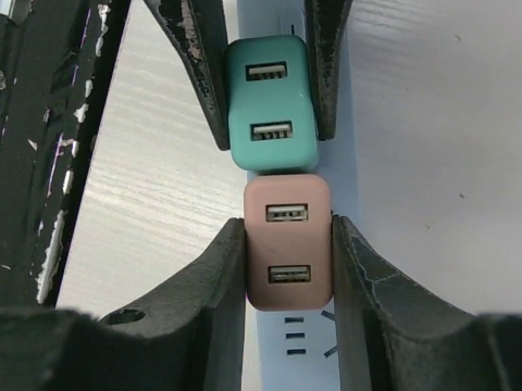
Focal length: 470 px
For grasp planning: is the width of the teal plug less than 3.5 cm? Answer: yes
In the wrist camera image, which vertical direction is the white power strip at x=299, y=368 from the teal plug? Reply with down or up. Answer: down
